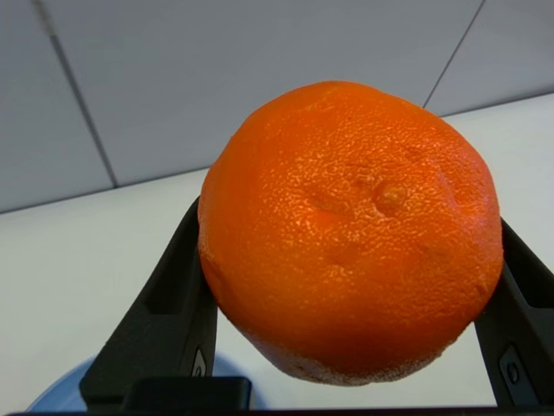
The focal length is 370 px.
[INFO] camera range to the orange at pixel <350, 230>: 62 millimetres
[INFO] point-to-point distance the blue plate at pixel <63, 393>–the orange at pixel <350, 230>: 314 millimetres
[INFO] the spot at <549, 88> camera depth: 591 millimetres
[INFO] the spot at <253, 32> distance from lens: 321 millimetres
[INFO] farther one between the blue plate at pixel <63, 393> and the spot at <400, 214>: The blue plate at pixel <63, 393>
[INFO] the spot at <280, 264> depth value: 63 millimetres
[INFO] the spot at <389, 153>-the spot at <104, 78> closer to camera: The spot at <389, 153>
